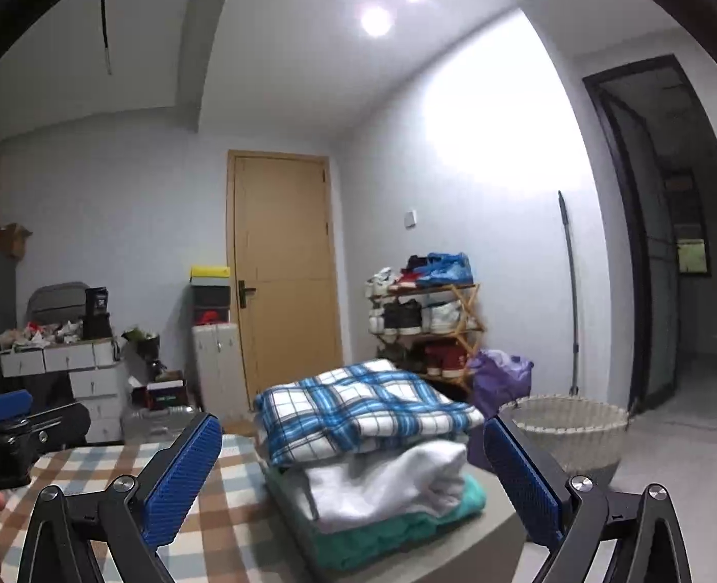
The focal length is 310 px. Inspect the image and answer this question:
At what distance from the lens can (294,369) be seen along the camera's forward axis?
2.284m

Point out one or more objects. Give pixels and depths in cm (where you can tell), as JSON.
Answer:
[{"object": "plaid shirt", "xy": [365, 409], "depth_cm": 32.7}, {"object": "basket", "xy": [567, 429]}, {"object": "white garment", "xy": [386, 480], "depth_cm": 27.8}]

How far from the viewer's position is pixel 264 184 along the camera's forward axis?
234.8 cm

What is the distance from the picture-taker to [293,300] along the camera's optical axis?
235.6cm

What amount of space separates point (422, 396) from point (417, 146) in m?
1.760

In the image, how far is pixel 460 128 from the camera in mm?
1455

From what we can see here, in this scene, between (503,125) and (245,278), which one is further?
(245,278)

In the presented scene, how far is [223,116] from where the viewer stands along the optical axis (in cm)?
209.0

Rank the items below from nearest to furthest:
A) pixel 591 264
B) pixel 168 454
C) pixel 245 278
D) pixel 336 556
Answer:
pixel 168 454, pixel 336 556, pixel 591 264, pixel 245 278

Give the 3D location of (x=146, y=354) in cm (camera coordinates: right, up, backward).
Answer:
(-127.7, -34.7, -156.4)

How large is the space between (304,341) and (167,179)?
1.670 m

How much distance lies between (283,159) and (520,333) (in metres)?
2.216

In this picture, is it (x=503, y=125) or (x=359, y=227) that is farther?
(x=359, y=227)

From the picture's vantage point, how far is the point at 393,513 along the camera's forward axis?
0.263m

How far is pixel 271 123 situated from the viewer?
233.1 cm

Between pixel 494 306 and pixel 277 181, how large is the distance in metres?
1.905

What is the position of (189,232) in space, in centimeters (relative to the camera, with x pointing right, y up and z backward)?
(-121.5, 45.1, -203.1)

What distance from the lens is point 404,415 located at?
0.327m
